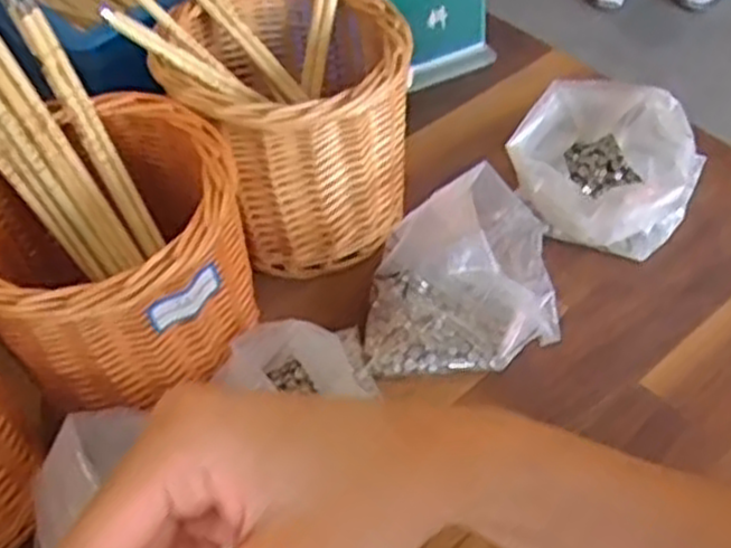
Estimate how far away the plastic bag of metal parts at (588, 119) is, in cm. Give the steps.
Edge pixels: (510, 159), (706, 159)
True size: about 14.8 cm
Size in pixels = 706 - 510 = 196 px
Focal length: about 850 px
Distance from the camera = focal length * true size / size in pixels = 850 * 14.8 / 196 = 64.2 cm
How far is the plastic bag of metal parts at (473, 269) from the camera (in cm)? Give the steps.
Edge pixels: (483, 161), (483, 371)
True size: about 14.5 cm
Size in pixels = 371 - 161 = 210 px
Distance from the camera = focal length * true size / size in pixels = 850 * 14.5 / 210 = 58.7 cm
